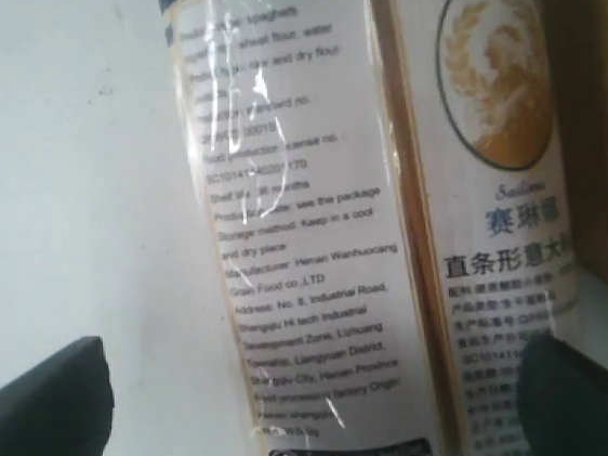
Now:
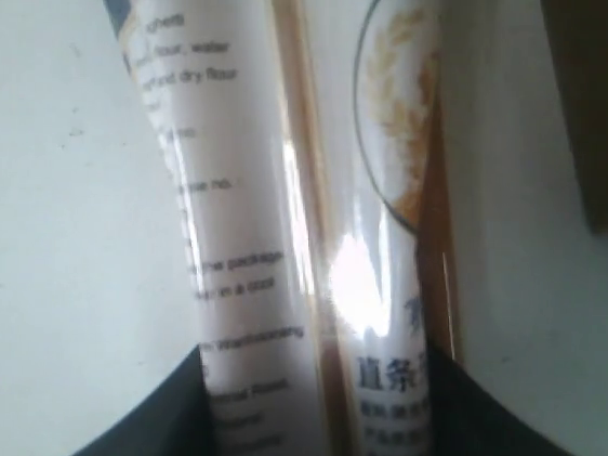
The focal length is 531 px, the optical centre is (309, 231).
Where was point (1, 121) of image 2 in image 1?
[29, 68]
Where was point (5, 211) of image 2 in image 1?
[19, 157]
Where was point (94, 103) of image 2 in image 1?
[128, 67]
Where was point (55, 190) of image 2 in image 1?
[75, 144]
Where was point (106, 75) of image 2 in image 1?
[144, 43]
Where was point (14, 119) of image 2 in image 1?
[43, 68]
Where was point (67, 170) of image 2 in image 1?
[90, 127]
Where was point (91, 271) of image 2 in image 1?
[98, 227]
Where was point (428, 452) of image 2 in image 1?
on the gripper
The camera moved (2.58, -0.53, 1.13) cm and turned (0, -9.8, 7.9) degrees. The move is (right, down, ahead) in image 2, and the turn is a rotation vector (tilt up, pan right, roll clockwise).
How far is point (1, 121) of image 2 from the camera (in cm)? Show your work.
Match in image 1: (29, 68)
Lens distortion: small
With the camera's turn undone = (29, 68) rotated by (0, 9.8, -7.9) degrees = (118, 111)
Shift in x = 118 - 1 = 117 px
Pixels from centre = 118 - 309 = -191 px
Depth = (focal length * move right - pixels from centre * move ahead) / shift = (531 * 2.58 - (-191) * 1.13) / 117 = (1369.98 - (-215.83)) / 117 = 1585.81 / 117 = 13.6 cm
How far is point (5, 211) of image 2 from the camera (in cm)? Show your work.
Match in image 1: (19, 157)
Lens distortion: small
With the camera's turn undone = (19, 157) rotated by (0, 9.8, -7.9) degrees = (121, 194)
Shift in x = 121 - 5 = 116 px
Pixels from centre = 121 - 309 = -188 px
Depth = (focal length * move right - pixels from centre * move ahead) / shift = (531 * 2.58 - (-188) * 1.13) / 116 = (1369.98 - (-212.44)) / 116 = 1582.42 / 116 = 13.6 cm
